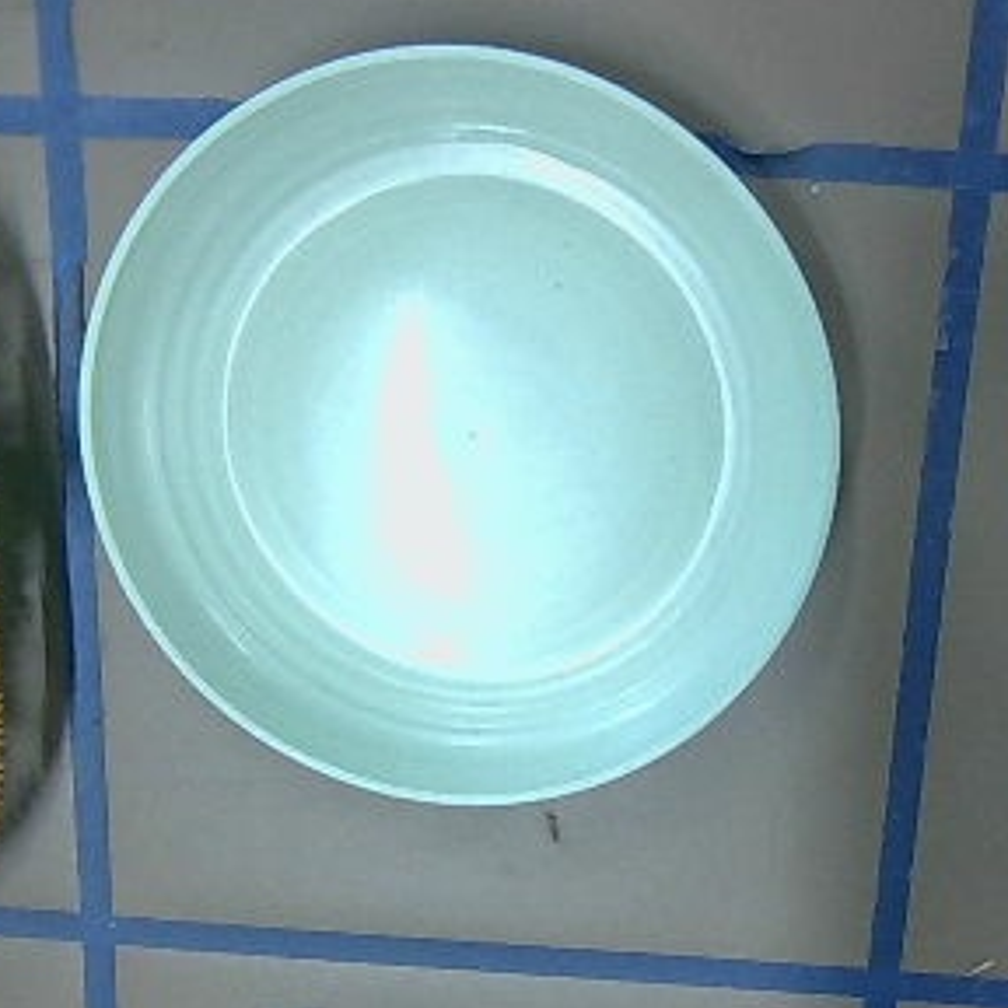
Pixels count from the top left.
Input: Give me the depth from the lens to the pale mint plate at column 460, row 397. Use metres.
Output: About 0.440m
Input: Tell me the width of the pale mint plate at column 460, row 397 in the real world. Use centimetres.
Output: About 19.6cm
